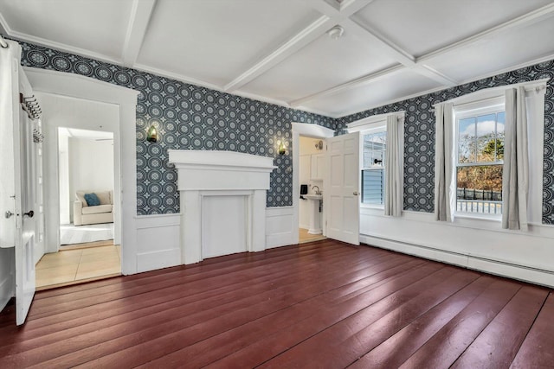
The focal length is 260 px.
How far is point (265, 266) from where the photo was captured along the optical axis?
3.52 meters

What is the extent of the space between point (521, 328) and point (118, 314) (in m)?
3.37

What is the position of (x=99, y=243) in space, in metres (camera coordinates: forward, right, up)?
(4.80, -3.34, -1.10)

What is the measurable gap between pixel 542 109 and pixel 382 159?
2210mm

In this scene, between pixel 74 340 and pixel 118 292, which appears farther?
pixel 118 292

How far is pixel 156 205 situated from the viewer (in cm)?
342

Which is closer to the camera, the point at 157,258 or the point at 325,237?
the point at 157,258

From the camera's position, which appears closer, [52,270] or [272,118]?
[52,270]

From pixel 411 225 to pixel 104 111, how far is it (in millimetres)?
6283

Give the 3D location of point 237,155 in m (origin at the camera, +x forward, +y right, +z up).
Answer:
(4.04, -0.62, 0.46)

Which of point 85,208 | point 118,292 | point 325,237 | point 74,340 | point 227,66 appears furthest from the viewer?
point 85,208

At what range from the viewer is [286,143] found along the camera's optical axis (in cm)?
475

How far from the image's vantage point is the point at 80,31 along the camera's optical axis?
100.0 inches

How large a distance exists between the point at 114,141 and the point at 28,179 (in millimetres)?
2357

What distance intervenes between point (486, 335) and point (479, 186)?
2.43 meters

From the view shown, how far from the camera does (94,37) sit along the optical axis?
2.64 metres

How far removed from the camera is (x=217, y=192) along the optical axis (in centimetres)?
390

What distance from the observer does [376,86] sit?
3.89m

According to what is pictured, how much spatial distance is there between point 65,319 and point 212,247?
197 centimetres

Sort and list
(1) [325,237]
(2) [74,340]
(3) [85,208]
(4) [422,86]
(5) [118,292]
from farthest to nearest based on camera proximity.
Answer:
(3) [85,208] → (1) [325,237] → (4) [422,86] → (5) [118,292] → (2) [74,340]

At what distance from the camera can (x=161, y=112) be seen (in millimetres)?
3449

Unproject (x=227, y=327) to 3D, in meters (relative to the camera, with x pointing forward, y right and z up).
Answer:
(2.03, -0.39, -1.14)

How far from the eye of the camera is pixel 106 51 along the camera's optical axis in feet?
9.53
